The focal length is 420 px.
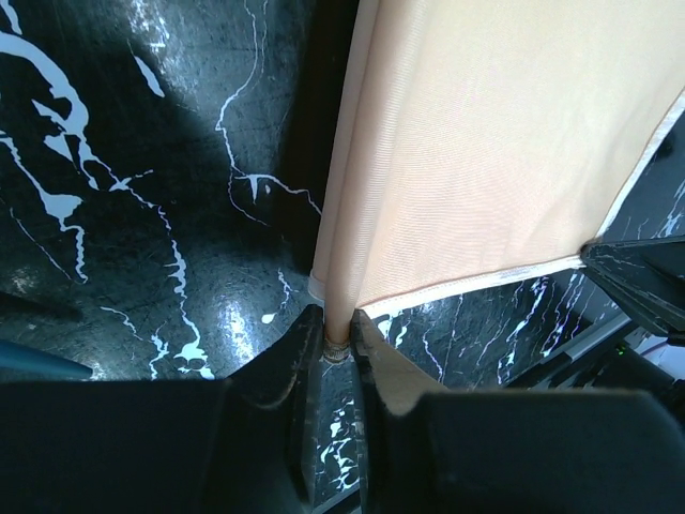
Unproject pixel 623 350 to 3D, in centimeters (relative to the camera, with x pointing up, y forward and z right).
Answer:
(-10.1, 46.3, 31.3)

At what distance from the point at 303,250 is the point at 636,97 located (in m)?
0.200

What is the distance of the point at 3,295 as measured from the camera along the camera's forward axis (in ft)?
0.358

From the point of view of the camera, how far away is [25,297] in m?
0.113

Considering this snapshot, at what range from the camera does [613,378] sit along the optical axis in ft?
1.490

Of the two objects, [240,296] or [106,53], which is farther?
[240,296]

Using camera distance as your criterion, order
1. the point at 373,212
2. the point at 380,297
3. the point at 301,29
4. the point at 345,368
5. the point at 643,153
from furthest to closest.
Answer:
the point at 643,153 → the point at 345,368 → the point at 380,297 → the point at 373,212 → the point at 301,29

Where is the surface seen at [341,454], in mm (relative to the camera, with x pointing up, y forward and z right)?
(-124, 267, -1)

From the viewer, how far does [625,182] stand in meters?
0.265

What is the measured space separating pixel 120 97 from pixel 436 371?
0.779 ft

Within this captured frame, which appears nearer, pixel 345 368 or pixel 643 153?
pixel 345 368

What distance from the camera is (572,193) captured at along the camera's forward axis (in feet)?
0.765

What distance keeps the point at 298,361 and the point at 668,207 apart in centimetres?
39.1

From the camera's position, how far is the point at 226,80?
0.364ft

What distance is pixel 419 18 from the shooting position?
11.5 cm

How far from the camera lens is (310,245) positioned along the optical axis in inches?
6.22

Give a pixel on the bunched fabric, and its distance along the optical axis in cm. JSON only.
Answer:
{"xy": [482, 161], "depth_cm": 17.6}

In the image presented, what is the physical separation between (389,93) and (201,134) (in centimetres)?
5.4
